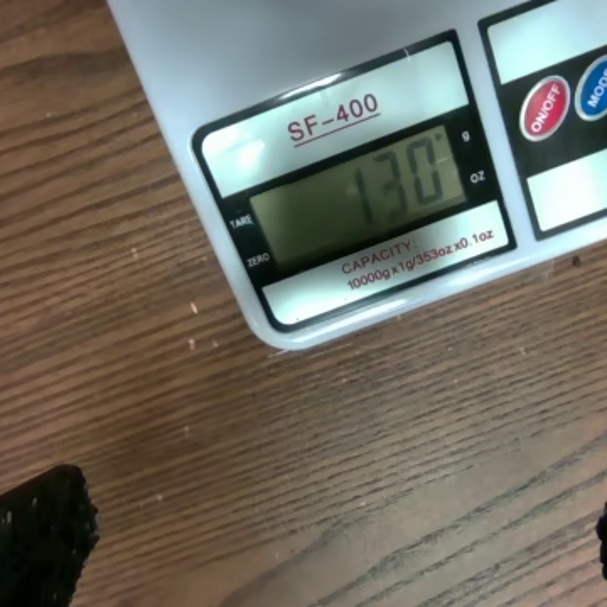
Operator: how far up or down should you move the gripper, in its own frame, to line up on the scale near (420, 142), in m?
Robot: Up 0.049 meters.
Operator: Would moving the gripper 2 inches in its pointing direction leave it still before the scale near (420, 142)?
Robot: Yes.
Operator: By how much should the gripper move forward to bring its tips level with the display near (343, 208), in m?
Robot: 0.065 meters.
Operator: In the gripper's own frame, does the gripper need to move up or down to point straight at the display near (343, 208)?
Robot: Up.
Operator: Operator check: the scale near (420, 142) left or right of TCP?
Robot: Right.
